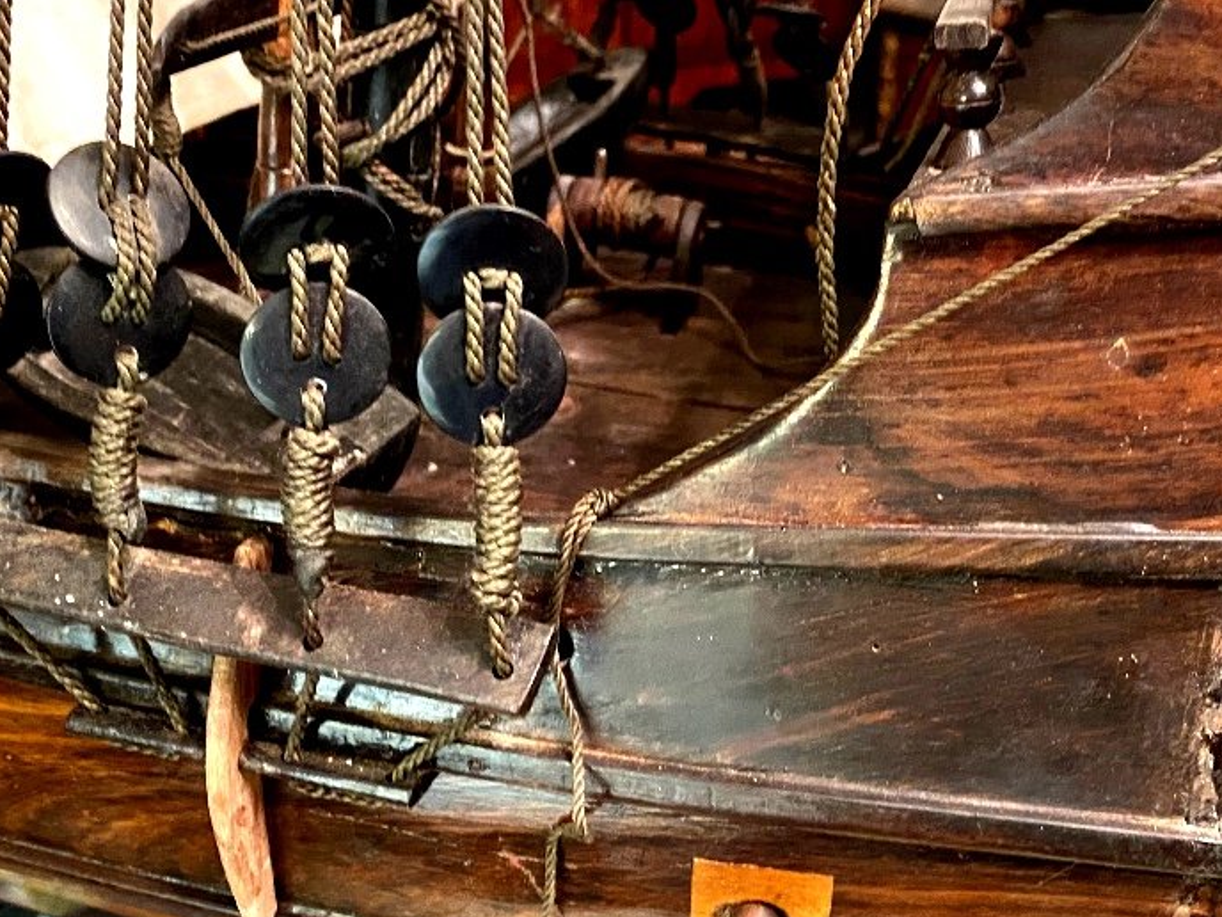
Prompt: Please estimate the real-world length of the rope knot at (x=498, y=537), taking its longest visible dimension. Report lengths in cm. Roughly is fine.
Response: 4 centimeters

Prompt: what depth is the round black disc at (x=308, y=226) at
Report lengths in cm. Roughly is fine.
Response: 33 centimeters

